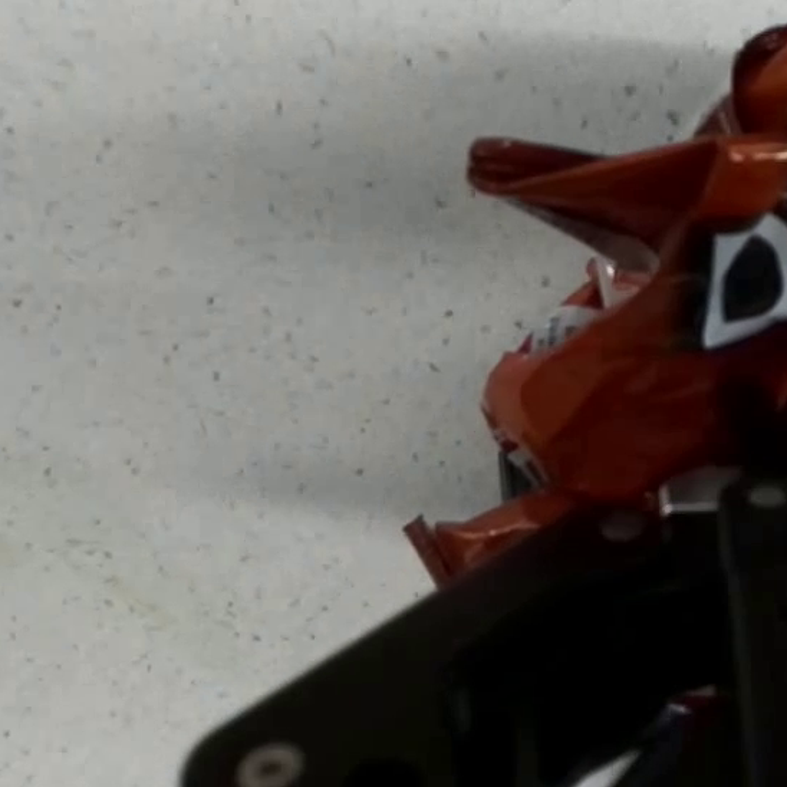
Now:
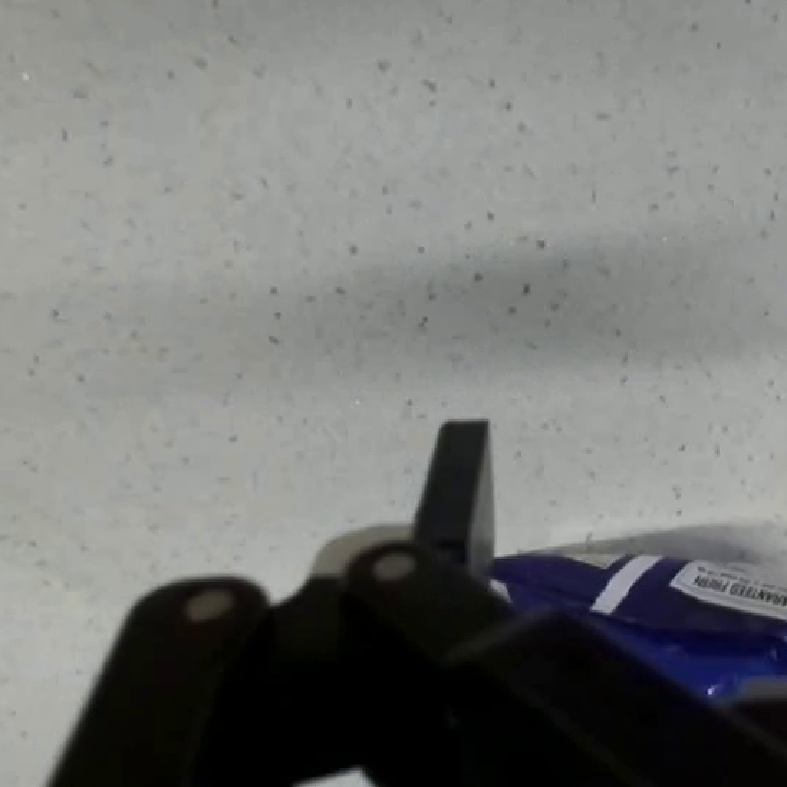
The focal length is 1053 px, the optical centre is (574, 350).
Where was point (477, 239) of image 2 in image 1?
hidden
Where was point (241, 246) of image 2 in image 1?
[428, 258]
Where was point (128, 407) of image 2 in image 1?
[256, 415]
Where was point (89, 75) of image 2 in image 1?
[320, 50]
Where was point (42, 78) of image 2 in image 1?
[270, 45]
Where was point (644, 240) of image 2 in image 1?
out of view
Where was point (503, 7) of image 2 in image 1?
hidden
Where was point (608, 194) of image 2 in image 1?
out of view
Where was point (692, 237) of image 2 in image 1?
out of view
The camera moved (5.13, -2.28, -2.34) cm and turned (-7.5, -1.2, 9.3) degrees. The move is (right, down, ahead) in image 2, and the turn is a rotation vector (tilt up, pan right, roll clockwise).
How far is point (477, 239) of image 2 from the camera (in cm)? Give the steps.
Same point in image 1: hidden, so can't triangulate
Estimated depth ≈ 27.8 cm
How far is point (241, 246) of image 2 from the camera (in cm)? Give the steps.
Same point in image 1: (428, 258)
Lens distortion: small
Without the rotation = (428, 258) rotated by (7.5, 1.2, -9.3) degrees = (423, 141)
Parallax in x = 423 − 241 = 182 px
Pixels from centre = 423 − 574 = -151 px
Depth = (focal length × move right − pixels from centre × move ahead) ÷ parallax = (1053 × 5.13 − (-151) × (-2.34)) ÷ 182 = (5401.89 − 353.34) ÷ 182 = 5048.55 ÷ 182 = 27.7 cm
